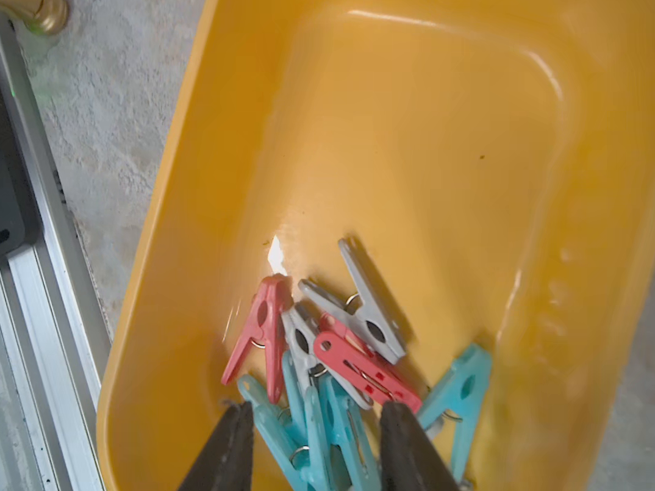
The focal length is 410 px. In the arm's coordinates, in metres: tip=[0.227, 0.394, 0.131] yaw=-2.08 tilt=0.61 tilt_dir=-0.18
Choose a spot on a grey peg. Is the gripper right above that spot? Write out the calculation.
Grey peg: at (367, 307)
Spot straight below the gripper: (364, 328)
Offset right in the image ≈ 0.002 m
Offset up in the image ≈ 0.009 m
Image right, in the arm's axes = (cos(yaw), sin(yaw)) = (cos(-2.08), sin(-2.08)) = (-0.487, -0.873)
Image up, in the arm's axes = (-sin(yaw), cos(yaw)) = (0.873, -0.487)
Move = offset right · image right + offset up · image up = 0.002 · (-0.487, -0.873) + 0.009 · (0.873, -0.487) = (0.007, -0.006) m
Target = tip + move = (0.227, 0.394) + (0.007, -0.006) = (0.234, 0.388) m
Length of the move = √(0.007² + (-0.006)²) = 0.009 m
Lined up (within 0.02 m)? 0.009 < 0.02, so yes
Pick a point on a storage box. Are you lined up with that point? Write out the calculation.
Storage box: at (647, 103)
Spot straight below the gripper: (364, 328)
Offset right in the image ≈ 0.098 m
Offset up in the image ≈ 0.080 m
Image right, in the arm's axes = (cos(yaw), sin(yaw)) = (cos(-2.08), sin(-2.08)) = (-0.487, -0.873)
Image up, in the arm's axes = (-sin(yaw), cos(yaw)) = (0.873, -0.487)
Move = offset right · image right + offset up · image up = 0.098 · (-0.487, -0.873) + 0.080 · (0.873, -0.487) = (0.022, -0.125) m
Target = tip + move = (0.227, 0.394) + (0.022, -0.125) = (0.249, 0.269) m
Length of the move = √(0.022² + (-0.125)²) = 0.127 m
Lined up (within 0.02 m)? 0.127 ≥ 0.02, so no
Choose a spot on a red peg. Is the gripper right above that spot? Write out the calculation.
Red peg: at (367, 371)
Spot straight below the gripper: (364, 328)
Offset right in the image ≈ 0.001 m
Offset up in the image ≈ -0.017 m
Image right, in the arm's axes = (cos(yaw), sin(yaw)) = (cos(-2.08), sin(-2.08)) = (-0.487, -0.873)
Image up, in the arm's axes = (-sin(yaw), cos(yaw)) = (0.873, -0.487)
Move = offset right · image right + offset up · image up = 0.001 · (-0.487, -0.873) + (-0.017) · (0.873, -0.487) = (-0.015, 0.007) m
Target = tip + move = (0.227, 0.394) + (-0.015, 0.007) = (0.212, 0.401) m
Length of the move = √((-0.015)² + 0.007²) = 0.017 m
Lined up (within 0.02 m)? 0.017 < 0.02, so yes
